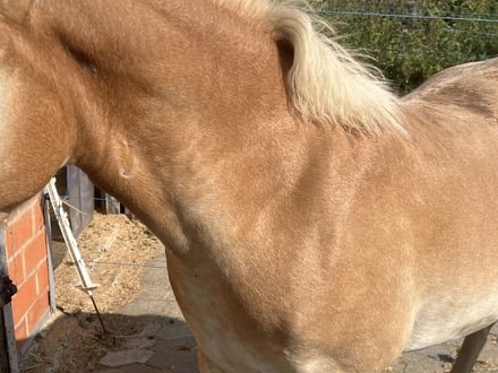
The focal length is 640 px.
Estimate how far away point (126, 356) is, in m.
3.871
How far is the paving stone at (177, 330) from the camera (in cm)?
414.8
